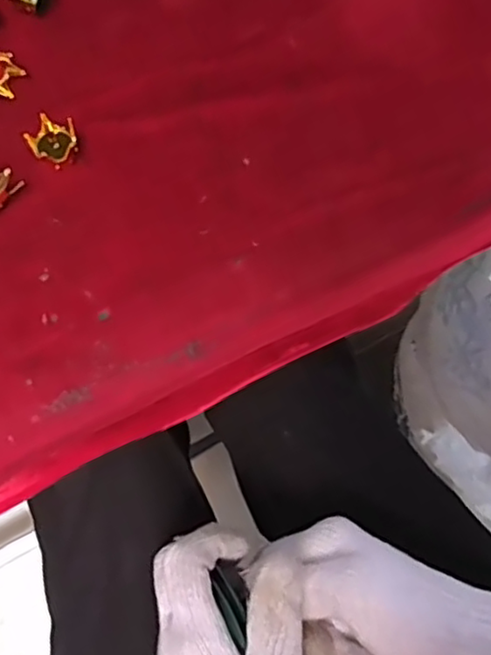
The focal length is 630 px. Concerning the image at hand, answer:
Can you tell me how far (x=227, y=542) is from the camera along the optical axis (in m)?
0.36

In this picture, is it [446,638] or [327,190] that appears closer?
[446,638]

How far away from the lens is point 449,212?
39.0 centimetres

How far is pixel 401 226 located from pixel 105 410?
8.12 inches

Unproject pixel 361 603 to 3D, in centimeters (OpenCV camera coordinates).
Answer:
(5.9, 14.0, 33.5)

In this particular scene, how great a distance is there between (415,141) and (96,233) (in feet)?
0.69

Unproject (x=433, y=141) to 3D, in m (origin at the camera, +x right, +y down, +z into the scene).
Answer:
(0.120, -0.119, 0.402)

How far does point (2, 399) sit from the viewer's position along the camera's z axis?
0.33 m

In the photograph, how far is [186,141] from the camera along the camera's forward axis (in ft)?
1.27

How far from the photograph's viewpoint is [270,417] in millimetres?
428

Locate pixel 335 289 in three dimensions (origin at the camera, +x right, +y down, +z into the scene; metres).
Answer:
(0.052, -0.023, 0.369)

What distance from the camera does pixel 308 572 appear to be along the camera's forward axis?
35.2 centimetres

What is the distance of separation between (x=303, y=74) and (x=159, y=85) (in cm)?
9.5

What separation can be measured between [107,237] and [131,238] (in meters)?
0.01

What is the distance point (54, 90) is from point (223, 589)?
0.32m

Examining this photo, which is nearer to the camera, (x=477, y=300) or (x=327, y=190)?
(x=327, y=190)

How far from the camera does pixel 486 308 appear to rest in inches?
21.42

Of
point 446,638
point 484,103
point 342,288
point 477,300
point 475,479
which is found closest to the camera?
point 446,638

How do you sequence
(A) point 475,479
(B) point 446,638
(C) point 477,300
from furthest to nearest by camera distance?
(A) point 475,479 → (C) point 477,300 → (B) point 446,638

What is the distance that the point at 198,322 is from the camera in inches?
13.91

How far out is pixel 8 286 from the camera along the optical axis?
34.9 cm
